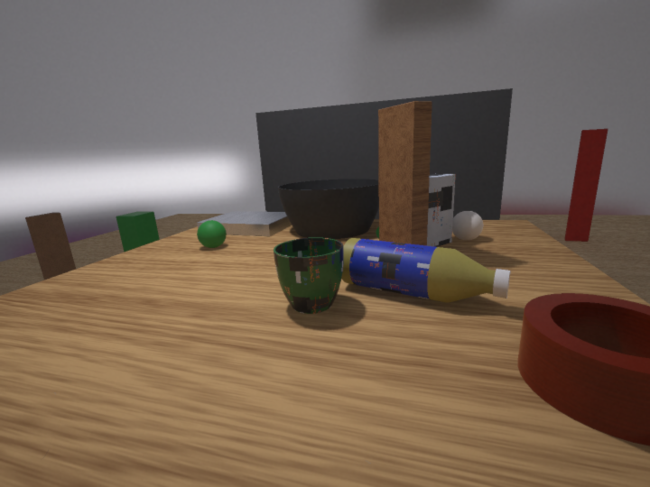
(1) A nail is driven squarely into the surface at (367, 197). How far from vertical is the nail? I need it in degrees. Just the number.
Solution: 80
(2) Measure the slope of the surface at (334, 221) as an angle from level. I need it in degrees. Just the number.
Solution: 69
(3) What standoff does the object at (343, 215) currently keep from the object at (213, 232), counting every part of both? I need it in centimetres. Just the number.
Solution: 13.2
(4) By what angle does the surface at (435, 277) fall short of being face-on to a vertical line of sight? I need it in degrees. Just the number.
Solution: 76
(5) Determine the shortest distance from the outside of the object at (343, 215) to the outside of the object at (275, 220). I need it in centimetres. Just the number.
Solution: 2.3
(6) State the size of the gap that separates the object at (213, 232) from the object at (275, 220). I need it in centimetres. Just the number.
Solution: 7.0
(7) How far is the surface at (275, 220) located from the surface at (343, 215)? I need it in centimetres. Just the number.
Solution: 19.1
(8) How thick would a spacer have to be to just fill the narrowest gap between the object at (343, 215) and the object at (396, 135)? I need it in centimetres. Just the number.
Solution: 8.9
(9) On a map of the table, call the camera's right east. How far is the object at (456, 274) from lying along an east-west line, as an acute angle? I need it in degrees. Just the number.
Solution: 33
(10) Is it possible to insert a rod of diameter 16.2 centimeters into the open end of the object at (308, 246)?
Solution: No
